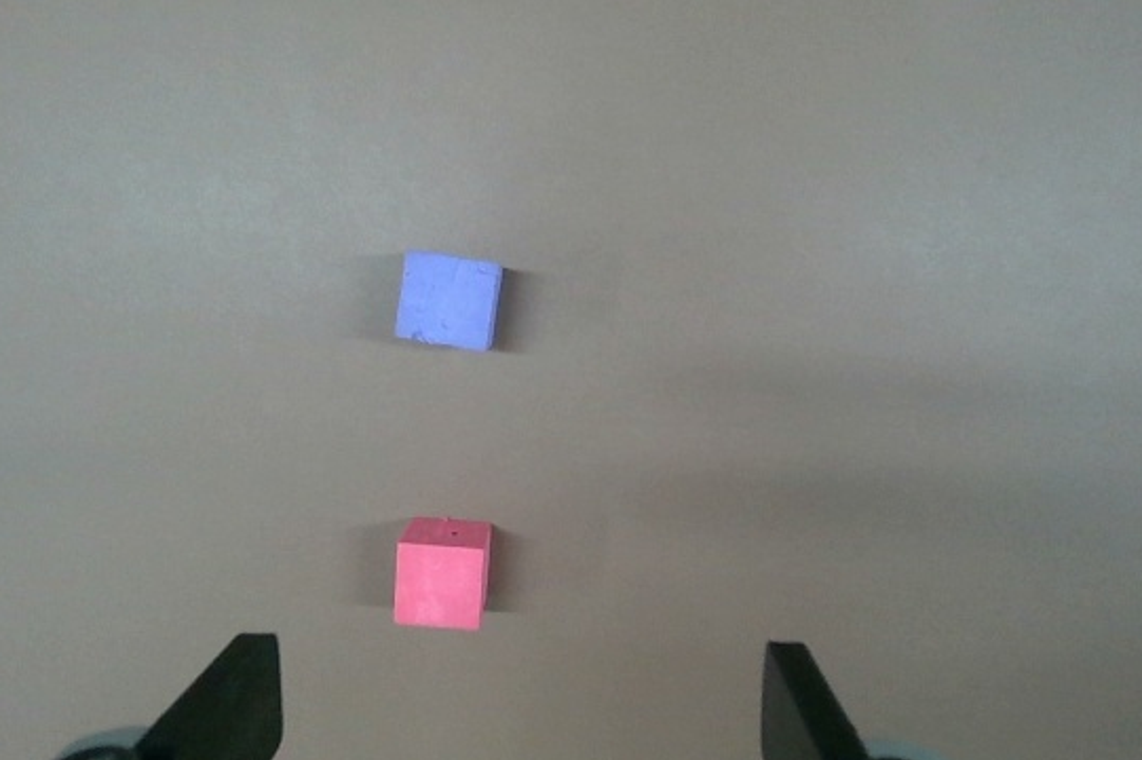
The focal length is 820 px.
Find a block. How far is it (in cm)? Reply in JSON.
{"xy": [448, 294], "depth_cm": 54.1}
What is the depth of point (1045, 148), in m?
0.60
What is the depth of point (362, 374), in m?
0.60
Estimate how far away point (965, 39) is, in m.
0.59
